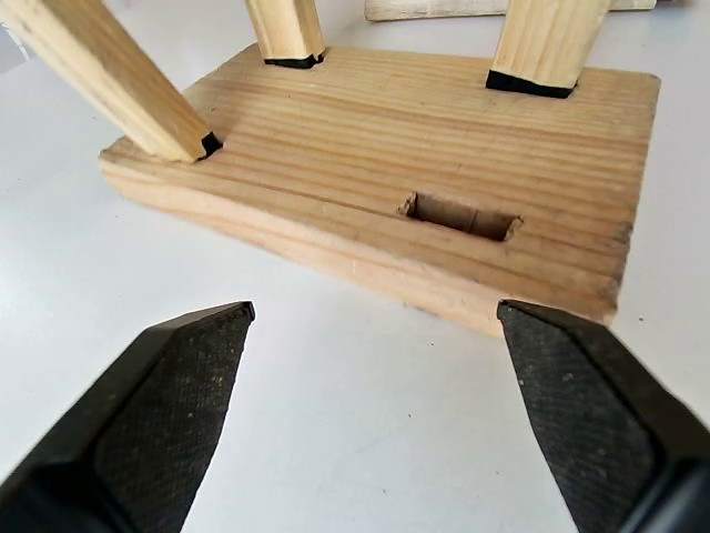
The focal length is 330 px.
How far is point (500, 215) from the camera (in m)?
0.136
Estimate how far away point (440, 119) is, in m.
0.178
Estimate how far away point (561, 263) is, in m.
0.117
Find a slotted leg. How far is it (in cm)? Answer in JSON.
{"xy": [286, 27], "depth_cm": 22.3}
